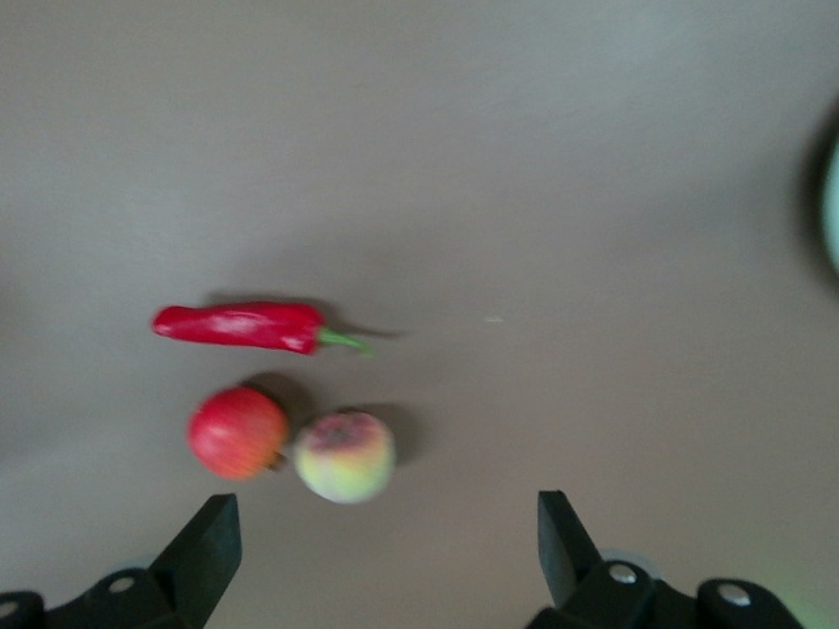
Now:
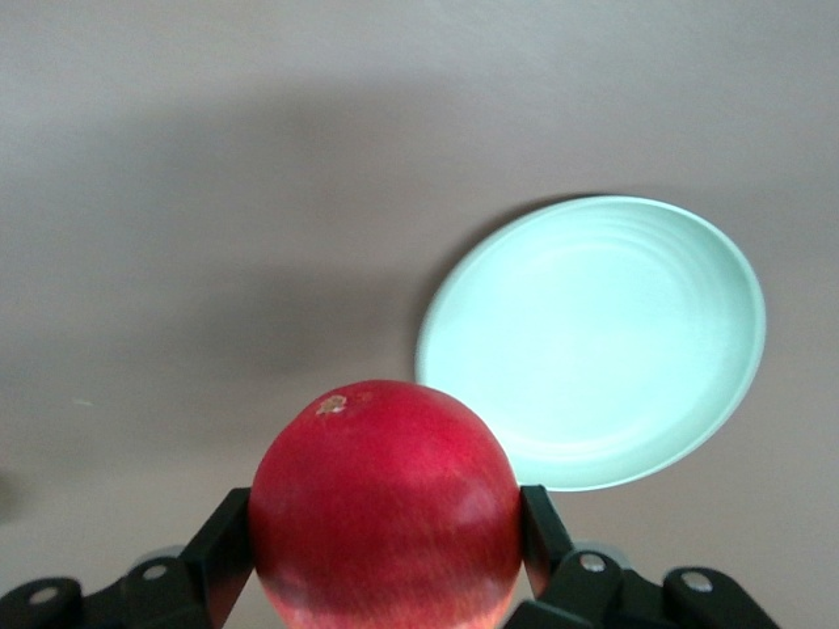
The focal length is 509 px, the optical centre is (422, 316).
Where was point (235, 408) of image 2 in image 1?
[639, 297]
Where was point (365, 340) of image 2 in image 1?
[762, 201]
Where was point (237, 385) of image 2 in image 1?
[643, 272]
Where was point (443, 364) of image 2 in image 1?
out of view
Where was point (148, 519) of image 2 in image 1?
[549, 435]
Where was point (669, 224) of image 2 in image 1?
out of view
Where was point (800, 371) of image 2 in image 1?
out of view
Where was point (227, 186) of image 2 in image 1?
[643, 83]
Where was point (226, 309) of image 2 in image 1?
[636, 198]
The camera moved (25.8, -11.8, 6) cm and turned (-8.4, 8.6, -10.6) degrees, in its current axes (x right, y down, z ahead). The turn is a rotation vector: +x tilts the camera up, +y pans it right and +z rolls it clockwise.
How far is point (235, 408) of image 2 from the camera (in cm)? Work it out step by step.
Match in image 1: (639, 297)
Lens distortion: small
With the camera's turn undone = (639, 297) rotated by (8.4, -8.6, 10.6) degrees = (562, 257)
Shift in x = 562 - 235 = 327 px
Pixels from centre = 562 - 422 = 140 px
Depth = (focal length * move right - pixels from centre * move ahead) / shift = (509 * 25.8 - 140 * 6) / 327 = (13132.2 - 840) / 327 = 12292.2 / 327 = 37.6 cm
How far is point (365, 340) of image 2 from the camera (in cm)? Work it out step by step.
Match in image 1: (762, 201)
Lens distortion: small
With the camera's turn undone = (762, 201) rotated by (8.4, -8.6, 10.6) degrees = (691, 189)
Shift in x = 691 - 365 = 326 px
Pixels from centre = 691 - 422 = 269 px
Depth = (focal length * move right - pixels from centre * move ahead) / shift = (509 * 25.8 - 269 * 6) / 326 = (13132.2 - 1614) / 326 = 11518.2 / 326 = 35.3 cm
